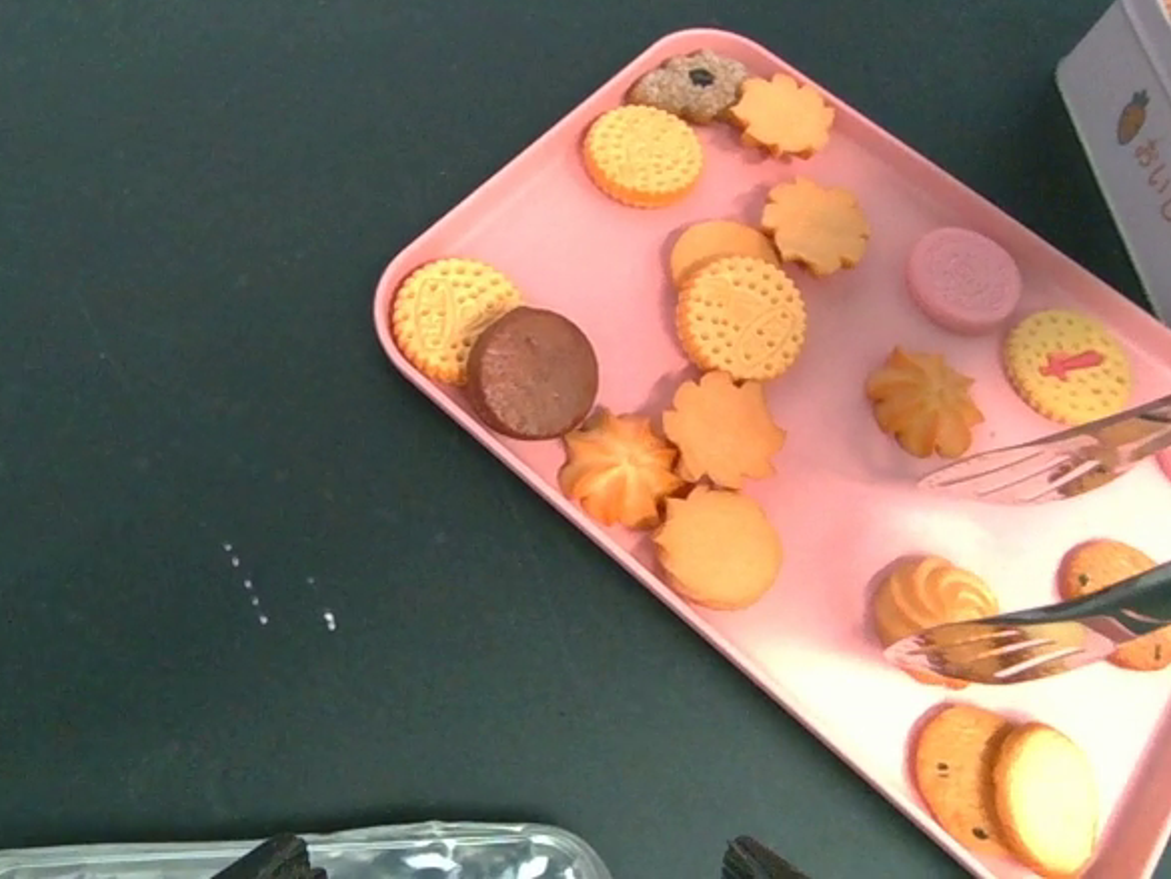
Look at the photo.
(1) Which side of the orange cookie at x=725, y=433, left or right, should a spoon go if it must sit between the orange cookie at x=725, y=433 and the pale pink cookie at x=961, y=269 in the picture?
Solution: right
(2) Which of the pale pink cookie at x=961, y=269 or the orange cookie at x=725, y=433 survives longer if the picture is cropped downward from its top?
Solution: the orange cookie
(3) In 'from the camera, the orange cookie at x=725, y=433 is on the ___ of the pale pink cookie at x=961, y=269', which option is incorrect, left or right?
Solution: right
